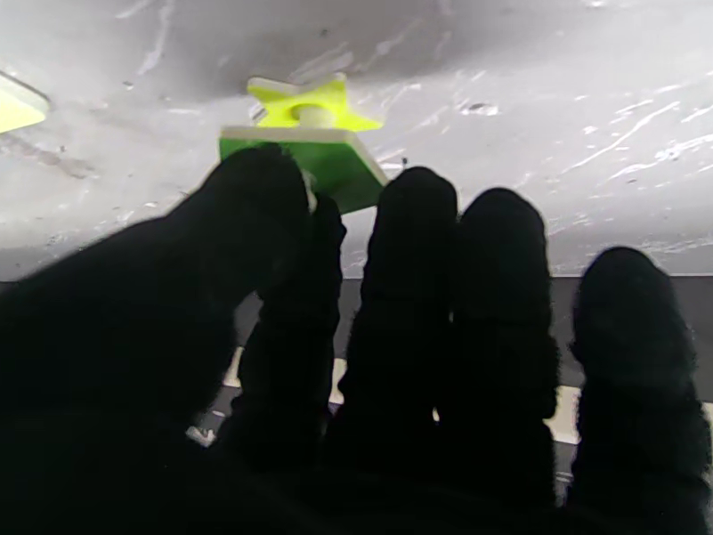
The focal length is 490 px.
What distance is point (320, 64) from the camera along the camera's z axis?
0.133m

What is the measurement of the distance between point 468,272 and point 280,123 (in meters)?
0.090

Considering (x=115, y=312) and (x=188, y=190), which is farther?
(x=188, y=190)

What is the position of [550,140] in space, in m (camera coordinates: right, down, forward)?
(0.067, -0.044, 0.169)

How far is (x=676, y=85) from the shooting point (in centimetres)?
13.4

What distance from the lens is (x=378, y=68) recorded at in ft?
0.438

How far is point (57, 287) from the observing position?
0.059m

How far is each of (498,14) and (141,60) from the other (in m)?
0.098

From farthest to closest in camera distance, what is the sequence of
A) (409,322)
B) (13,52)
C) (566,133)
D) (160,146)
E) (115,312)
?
(160,146) → (566,133) → (13,52) → (409,322) → (115,312)

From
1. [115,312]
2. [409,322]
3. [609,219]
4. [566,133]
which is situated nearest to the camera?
[115,312]

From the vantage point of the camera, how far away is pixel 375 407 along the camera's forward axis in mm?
102

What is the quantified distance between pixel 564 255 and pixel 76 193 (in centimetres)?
29.7

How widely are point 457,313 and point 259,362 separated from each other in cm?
5.3

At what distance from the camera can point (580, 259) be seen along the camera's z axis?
32.0 centimetres

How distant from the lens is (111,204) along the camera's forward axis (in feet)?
0.924

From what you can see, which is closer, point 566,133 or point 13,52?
point 13,52

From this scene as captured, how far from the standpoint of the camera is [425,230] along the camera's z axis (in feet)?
0.352

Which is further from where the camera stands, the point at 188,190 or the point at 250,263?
the point at 188,190

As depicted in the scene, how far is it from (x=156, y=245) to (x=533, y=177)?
17.3 centimetres

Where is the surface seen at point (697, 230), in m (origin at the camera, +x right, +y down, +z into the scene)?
(0.171, -0.019, 0.252)

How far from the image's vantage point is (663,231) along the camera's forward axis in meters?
0.259

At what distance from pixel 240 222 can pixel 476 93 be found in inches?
3.75

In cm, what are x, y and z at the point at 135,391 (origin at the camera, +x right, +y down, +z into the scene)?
(-2.6, 1.4, 5.6)
